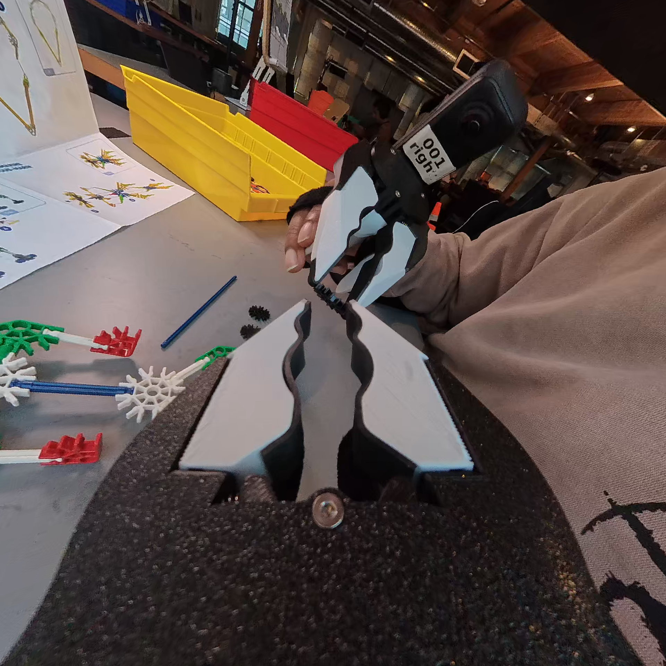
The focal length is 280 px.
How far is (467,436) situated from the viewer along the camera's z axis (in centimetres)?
7.0

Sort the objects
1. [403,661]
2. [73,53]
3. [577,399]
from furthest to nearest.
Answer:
[73,53] > [577,399] > [403,661]

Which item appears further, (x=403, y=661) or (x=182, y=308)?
(x=182, y=308)

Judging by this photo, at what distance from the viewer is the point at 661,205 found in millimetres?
239

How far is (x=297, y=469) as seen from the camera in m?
0.200

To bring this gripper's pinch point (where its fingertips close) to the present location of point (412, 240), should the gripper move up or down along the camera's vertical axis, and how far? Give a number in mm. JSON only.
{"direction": "up", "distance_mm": 58}

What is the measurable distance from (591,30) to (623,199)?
164.26 inches

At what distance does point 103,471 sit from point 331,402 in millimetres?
164

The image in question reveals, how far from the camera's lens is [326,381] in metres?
0.277

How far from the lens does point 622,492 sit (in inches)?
6.64

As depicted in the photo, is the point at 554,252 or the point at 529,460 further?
the point at 554,252

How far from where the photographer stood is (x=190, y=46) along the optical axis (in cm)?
317.8

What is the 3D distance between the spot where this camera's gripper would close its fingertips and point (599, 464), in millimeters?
204

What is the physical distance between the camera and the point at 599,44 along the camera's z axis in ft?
8.785

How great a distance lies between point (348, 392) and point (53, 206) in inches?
14.10

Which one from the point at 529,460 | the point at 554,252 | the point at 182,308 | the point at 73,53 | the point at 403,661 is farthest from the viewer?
the point at 73,53

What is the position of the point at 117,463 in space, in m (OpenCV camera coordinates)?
(-0.049, 0.030, 0.064)

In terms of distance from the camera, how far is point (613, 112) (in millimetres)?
4500

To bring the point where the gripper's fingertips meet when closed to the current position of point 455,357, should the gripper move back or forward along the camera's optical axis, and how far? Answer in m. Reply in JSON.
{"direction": "forward", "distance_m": 0.180}

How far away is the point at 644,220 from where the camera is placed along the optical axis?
0.245 metres

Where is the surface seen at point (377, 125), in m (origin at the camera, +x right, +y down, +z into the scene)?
(0.787, -3.643, 4.895)

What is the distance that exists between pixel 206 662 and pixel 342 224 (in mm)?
174

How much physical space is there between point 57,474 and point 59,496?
0.012 m

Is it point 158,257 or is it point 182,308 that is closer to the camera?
point 182,308

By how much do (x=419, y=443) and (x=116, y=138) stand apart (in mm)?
675

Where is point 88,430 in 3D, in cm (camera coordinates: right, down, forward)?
(-14.3, 5.7, 16.3)

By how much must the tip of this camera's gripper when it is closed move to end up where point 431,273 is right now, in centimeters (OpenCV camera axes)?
(14.2, -7.2, 25.1)
